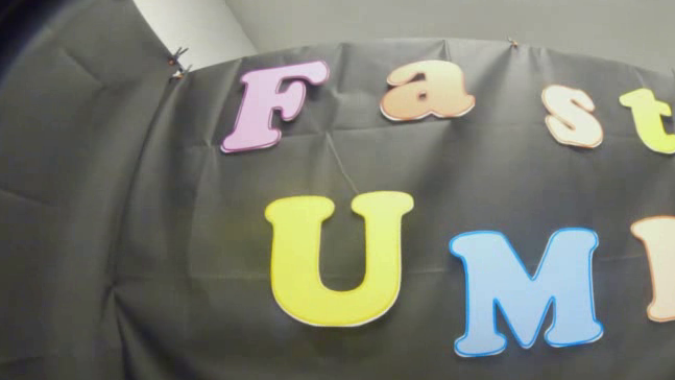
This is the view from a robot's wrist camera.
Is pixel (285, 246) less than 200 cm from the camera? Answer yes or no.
Yes.
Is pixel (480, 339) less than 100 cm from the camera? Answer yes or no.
Yes.
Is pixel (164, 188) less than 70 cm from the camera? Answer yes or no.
No.
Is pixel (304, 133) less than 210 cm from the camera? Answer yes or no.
Yes.
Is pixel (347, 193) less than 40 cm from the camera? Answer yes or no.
No.
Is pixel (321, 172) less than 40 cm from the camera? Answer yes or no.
No.
